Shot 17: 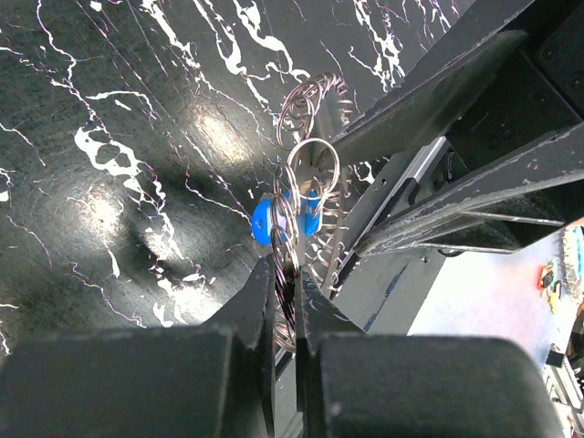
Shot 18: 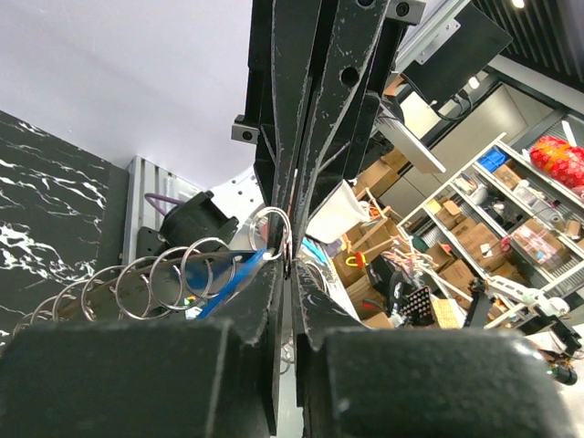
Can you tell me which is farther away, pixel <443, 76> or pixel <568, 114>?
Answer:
pixel <568, 114>
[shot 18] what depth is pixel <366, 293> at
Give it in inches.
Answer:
about 107.7 inches
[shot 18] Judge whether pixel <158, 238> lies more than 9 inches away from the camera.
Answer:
yep
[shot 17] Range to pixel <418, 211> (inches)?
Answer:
about 4.8 inches
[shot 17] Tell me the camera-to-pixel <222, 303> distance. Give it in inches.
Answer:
about 11.1 inches
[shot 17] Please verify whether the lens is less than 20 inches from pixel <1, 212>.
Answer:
yep
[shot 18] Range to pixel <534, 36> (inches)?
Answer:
about 145.8 inches
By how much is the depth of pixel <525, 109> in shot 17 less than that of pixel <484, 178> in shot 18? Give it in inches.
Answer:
159.7 inches
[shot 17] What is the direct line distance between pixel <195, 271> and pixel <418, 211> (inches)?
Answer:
about 7.6 inches
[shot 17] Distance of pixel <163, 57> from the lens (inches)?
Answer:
about 10.1 inches
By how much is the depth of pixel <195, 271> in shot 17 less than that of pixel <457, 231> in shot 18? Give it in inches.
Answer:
154.6 inches
